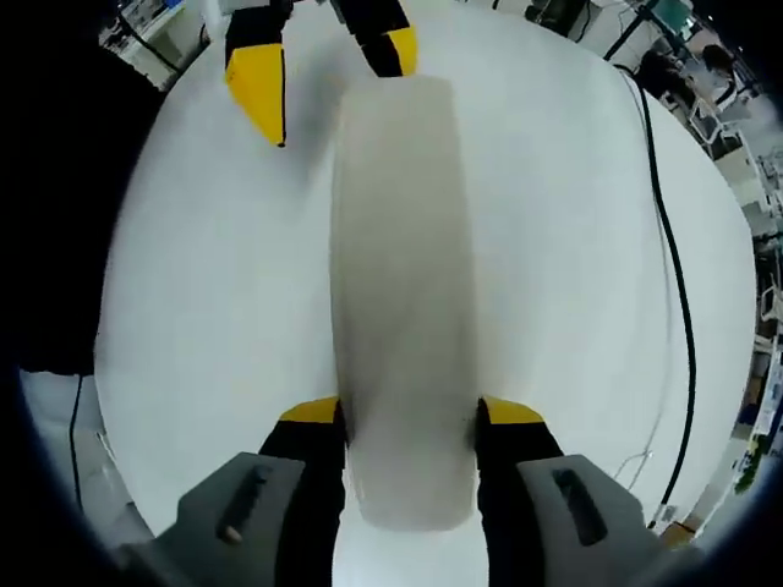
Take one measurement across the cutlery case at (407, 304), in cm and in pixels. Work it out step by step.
Real size: about 5.5 cm
Edges: (333, 309), (473, 300)
Size in pixels = sqrt((473 - 333)^2 + (309 - 300)^2) = 140 px
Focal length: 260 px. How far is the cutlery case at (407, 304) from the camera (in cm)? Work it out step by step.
Distance from the camera = focal length * real size / size in pixels = 260 * 5.5 / 140 = 10.2 cm
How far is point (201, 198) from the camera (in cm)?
13.3
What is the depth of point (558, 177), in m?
0.13
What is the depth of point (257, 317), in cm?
12.5
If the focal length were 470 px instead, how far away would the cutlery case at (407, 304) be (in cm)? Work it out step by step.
Distance from the camera = focal length * real size / size in pixels = 470 * 5.5 / 140 = 18.5 cm
